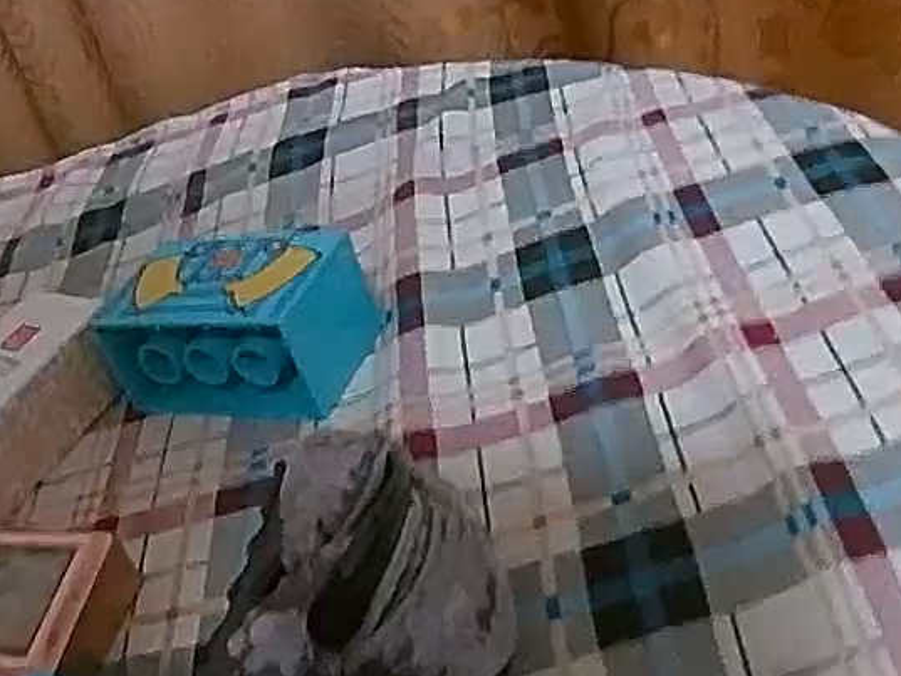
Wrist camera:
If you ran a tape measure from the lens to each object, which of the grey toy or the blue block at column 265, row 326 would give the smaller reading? The grey toy.
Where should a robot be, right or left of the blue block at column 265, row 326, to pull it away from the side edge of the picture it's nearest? Right.
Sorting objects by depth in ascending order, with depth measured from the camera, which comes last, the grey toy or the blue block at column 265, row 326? The blue block.
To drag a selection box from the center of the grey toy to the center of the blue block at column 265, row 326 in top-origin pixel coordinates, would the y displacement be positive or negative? Negative.
